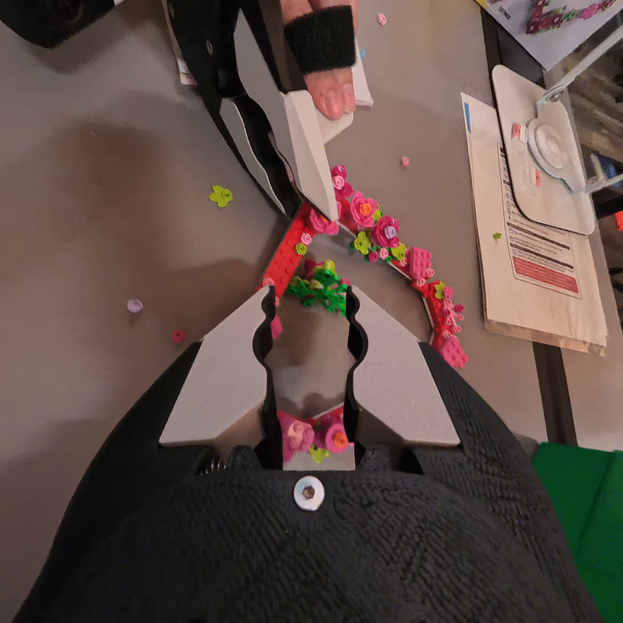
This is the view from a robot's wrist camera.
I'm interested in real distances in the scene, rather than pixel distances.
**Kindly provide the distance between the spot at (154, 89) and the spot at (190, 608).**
Approx. 26.0 centimetres.

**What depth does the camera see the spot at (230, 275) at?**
Approx. 17.6 centimetres.

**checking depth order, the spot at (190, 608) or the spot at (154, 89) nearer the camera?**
The spot at (190, 608).

